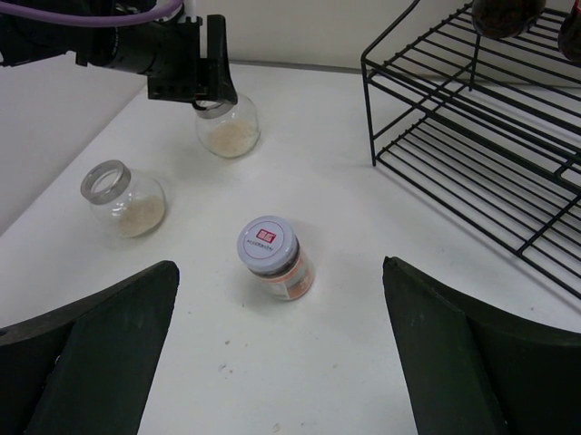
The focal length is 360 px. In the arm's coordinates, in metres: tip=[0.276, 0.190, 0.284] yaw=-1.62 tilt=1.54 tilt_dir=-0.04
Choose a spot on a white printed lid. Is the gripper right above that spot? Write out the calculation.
White printed lid: at (267, 246)
Going straight down, the gripper lands at: (361, 399)
Gap right in the image ≈ -0.067 m
Gap up in the image ≈ 0.127 m
Image right, in the arm's axes = (cos(yaw), sin(yaw)) = (cos(-1.62), sin(-1.62)) = (-0.049, -0.999)
Image up, in the arm's axes = (-sin(yaw), cos(yaw)) = (0.999, -0.049)
Move = gap right × image right + gap up × image up = -0.067 × (-0.049, -0.999) + 0.127 × (0.999, -0.049) = (0.130, 0.061) m
Target = tip + move = (0.276, 0.190) + (0.130, 0.061) = (0.406, 0.251) m
Distance to move = √(0.130² + 0.061²) = 0.144 m
Lined up (within 0.02 m)? 0.144 ≥ 0.02, so no
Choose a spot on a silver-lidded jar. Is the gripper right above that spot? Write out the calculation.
Silver-lidded jar: at (125, 198)
Going straight down, the gripper lands at: (361, 399)
Gap right in the image ≈ -0.283 m
Gap up in the image ≈ 0.253 m
Image right, in the arm's axes = (cos(yaw), sin(yaw)) = (cos(-1.62), sin(-1.62)) = (-0.049, -0.999)
Image up, in the arm's axes = (-sin(yaw), cos(yaw)) = (0.999, -0.049)
Move = gap right × image right + gap up × image up = -0.283 × (-0.049, -0.999) + 0.253 × (0.999, -0.049) = (0.267, 0.270) m
Target = tip + move = (0.276, 0.190) + (0.267, 0.270) = (0.543, 0.460) m
Distance to move = √(0.267² + 0.270²) = 0.380 m
Lined up (within 0.02 m)? 0.380 ≥ 0.02, so no
